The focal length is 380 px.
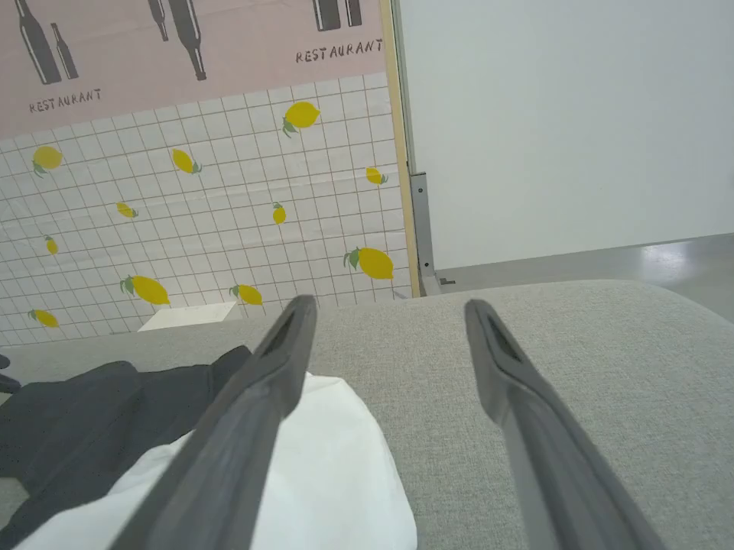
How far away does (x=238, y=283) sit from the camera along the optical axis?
0.982 metres

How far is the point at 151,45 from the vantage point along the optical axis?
0.748 meters

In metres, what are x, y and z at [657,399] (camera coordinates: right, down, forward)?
(0.192, 0.083, 0.241)

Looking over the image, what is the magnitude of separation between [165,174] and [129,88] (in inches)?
7.25

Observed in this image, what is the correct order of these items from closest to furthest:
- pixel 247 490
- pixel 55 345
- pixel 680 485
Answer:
pixel 247 490 < pixel 680 485 < pixel 55 345

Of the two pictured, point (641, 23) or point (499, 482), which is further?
point (641, 23)

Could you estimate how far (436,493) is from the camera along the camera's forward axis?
0.208 m

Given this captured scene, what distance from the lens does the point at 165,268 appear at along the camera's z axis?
3.181 ft

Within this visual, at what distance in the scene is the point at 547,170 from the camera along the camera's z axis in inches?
39.94

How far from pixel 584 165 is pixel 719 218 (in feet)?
1.515

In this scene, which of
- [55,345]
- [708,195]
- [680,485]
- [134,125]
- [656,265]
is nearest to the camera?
[680,485]

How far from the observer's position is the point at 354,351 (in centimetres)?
34.4

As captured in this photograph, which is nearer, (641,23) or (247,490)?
(247,490)

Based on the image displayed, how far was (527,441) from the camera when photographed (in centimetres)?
6.9

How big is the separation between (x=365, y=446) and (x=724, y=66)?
4.192 ft

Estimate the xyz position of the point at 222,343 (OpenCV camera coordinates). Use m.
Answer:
(-0.151, 0.071, 0.397)

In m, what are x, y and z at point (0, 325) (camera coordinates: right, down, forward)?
(-1.067, 0.148, 1.075)

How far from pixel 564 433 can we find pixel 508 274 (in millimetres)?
1175

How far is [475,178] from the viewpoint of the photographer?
103.2 cm

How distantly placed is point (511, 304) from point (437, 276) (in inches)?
30.72

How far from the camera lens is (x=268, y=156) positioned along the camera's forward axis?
2.744 feet

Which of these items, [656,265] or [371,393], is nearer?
[371,393]

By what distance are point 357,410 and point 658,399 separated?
19.9 cm
